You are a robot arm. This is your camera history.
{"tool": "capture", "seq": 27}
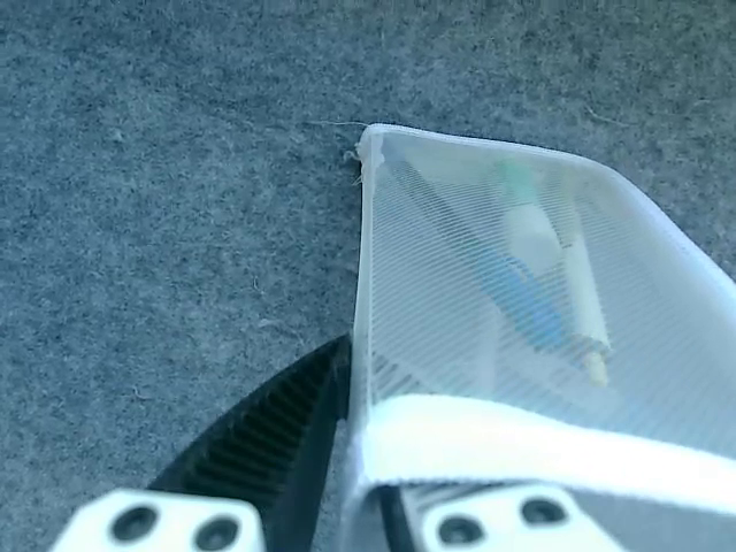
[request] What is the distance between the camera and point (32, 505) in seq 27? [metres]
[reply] Around 0.287 metres.
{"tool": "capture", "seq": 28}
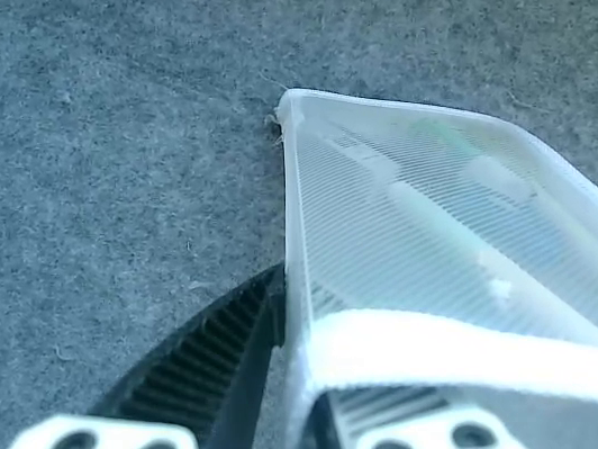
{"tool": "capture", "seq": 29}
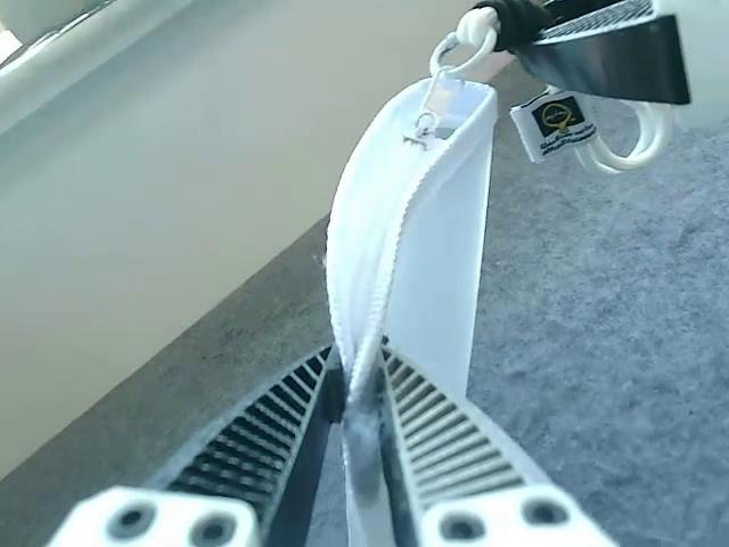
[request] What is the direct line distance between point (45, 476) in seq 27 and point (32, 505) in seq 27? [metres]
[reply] Around 0.019 metres.
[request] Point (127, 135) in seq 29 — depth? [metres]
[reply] Around 0.445 metres.
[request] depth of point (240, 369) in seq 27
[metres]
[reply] Around 0.281 metres.
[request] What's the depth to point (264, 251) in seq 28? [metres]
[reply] Around 0.272 metres.
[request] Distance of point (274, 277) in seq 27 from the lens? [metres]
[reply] Around 0.276 metres.
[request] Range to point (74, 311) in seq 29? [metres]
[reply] Around 0.488 metres.
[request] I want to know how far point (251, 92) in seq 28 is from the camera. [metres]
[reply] Around 0.277 metres.
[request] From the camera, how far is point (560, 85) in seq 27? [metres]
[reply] Around 0.267 metres.
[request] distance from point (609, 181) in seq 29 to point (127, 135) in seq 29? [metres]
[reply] Around 0.397 metres.
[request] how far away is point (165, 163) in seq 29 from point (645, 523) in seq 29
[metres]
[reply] Around 0.442 metres.
